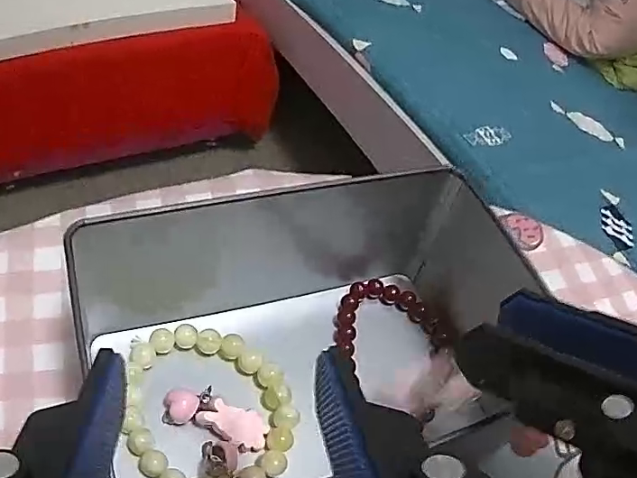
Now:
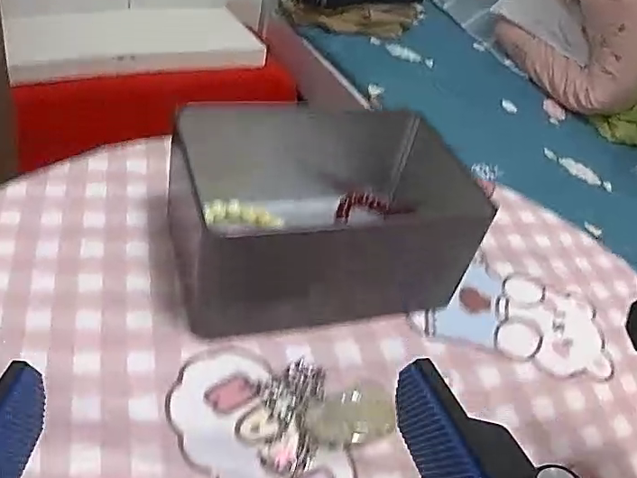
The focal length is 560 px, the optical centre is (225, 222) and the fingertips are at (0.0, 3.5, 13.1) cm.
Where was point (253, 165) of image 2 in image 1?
[216, 264]
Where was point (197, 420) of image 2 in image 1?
out of view
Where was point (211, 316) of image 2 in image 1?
out of view
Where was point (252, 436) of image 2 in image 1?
out of view
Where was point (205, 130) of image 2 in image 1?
[136, 238]
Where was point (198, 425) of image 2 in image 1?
out of view
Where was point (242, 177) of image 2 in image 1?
[198, 283]
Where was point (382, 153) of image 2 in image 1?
[402, 225]
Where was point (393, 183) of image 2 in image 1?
[419, 257]
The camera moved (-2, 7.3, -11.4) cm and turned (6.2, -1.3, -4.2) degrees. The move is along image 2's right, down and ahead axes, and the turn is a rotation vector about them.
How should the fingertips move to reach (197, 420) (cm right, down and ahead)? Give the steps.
In image 1: out of view, so can't triangulate
Depth by eye ≈ 22.6 cm
Right of the camera ≈ -1.2 cm
Down from the camera ≈ 8.4 cm
From the fingertips = (right, down, depth) - fingertips = (-1.2, 8.4, 22.6) - (0.0, 3.5, 13.1) = (-1.2, 4.9, 9.5) cm
Would the fingertips close on that exact spot? no
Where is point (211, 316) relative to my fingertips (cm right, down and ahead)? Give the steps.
In image 1: out of view, so can't triangulate
Depth by eye ≈ 24.8 cm
Right of the camera = (x - centre x) * depth / focal length = (211 - 225) * 24.8 / 560 = -0.6 cm
Down from the camera = (y - centre y) * depth / focal length = (316 - 222) * 24.8 / 560 = 4.2 cm
From the fingertips = (right, down, depth) - fingertips = (-0.6, 4.2, 24.8) - (0.0, 3.5, 13.1) = (-0.6, 0.7, 11.7) cm
Would the fingertips close on that exact spot? no
